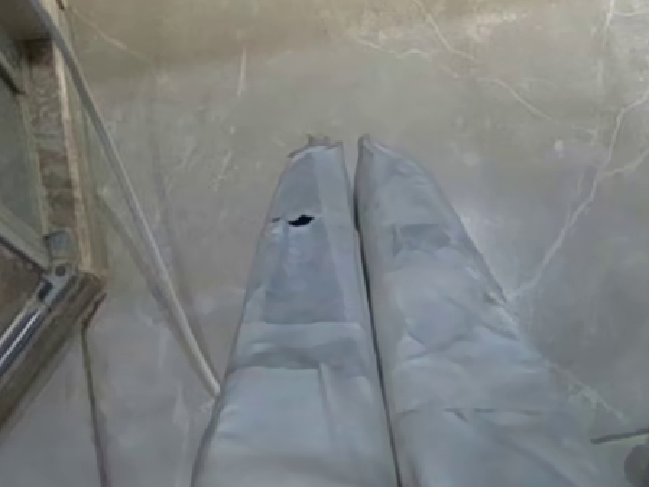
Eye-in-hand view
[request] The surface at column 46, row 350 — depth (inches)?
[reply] 23.9
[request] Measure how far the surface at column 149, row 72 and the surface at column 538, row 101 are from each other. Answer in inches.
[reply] 11.3
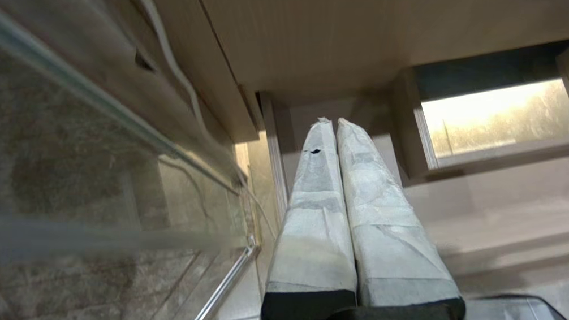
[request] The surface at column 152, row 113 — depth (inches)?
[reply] 16.4
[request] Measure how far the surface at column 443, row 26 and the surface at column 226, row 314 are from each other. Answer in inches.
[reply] 30.7
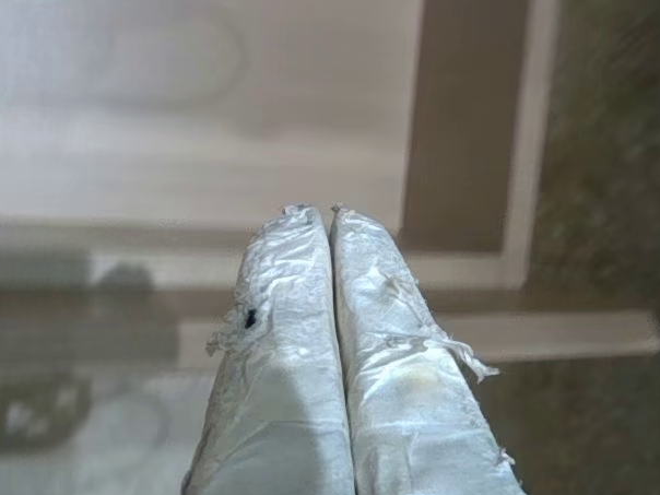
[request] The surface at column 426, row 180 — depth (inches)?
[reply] 20.3
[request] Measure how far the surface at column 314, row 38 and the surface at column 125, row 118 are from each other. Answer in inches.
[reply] 5.6
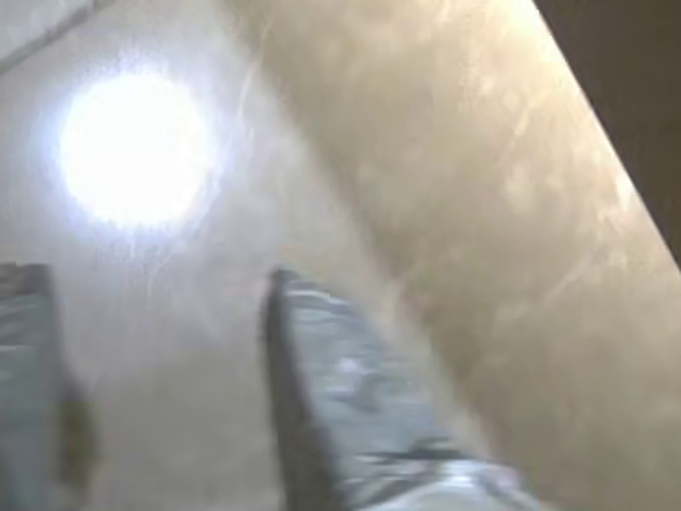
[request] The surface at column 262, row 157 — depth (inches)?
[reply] 26.4
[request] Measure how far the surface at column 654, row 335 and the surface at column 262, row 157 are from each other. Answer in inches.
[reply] 11.2
